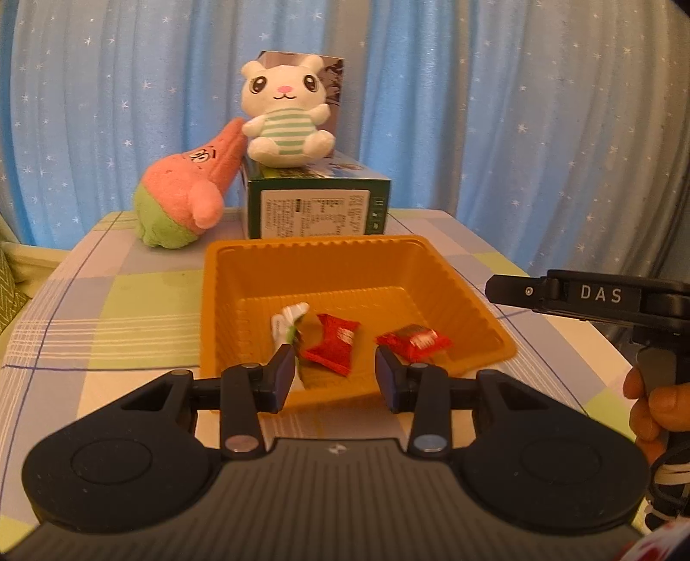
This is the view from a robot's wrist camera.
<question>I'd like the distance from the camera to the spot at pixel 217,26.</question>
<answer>22.3 inches</answer>
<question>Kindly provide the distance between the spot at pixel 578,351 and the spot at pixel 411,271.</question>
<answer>10.9 inches</answer>
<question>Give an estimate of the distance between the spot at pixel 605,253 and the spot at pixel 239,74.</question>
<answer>49.5 inches</answer>
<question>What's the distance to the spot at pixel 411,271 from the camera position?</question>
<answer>16.3 inches</answer>
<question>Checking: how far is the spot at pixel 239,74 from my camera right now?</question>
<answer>24.6 inches</answer>
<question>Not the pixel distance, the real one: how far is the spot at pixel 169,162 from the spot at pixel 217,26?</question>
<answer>17.4 inches</answer>
